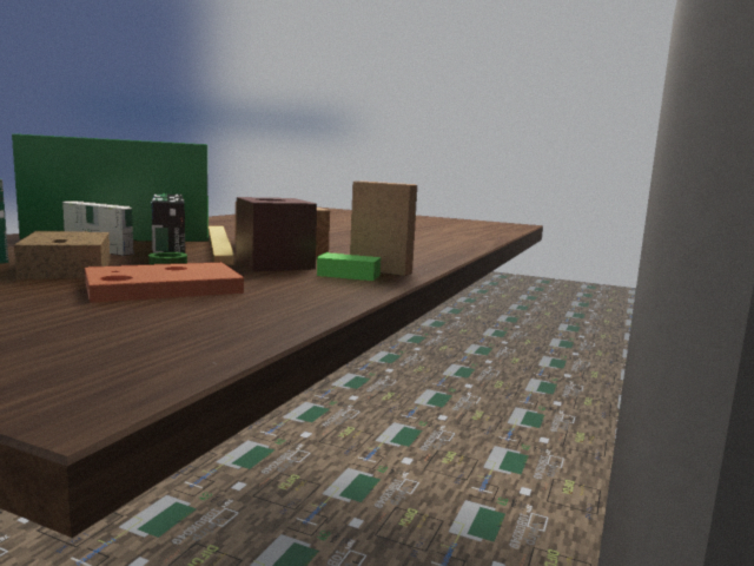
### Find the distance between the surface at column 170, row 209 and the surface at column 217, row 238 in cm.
13

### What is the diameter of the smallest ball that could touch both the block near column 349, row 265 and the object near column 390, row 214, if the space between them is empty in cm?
1

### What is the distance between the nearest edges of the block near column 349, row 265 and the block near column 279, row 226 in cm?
1

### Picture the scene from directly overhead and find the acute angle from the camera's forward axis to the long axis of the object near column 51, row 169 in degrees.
74

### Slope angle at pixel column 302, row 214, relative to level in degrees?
90

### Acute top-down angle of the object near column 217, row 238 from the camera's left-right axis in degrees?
73

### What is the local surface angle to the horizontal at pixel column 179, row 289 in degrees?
90

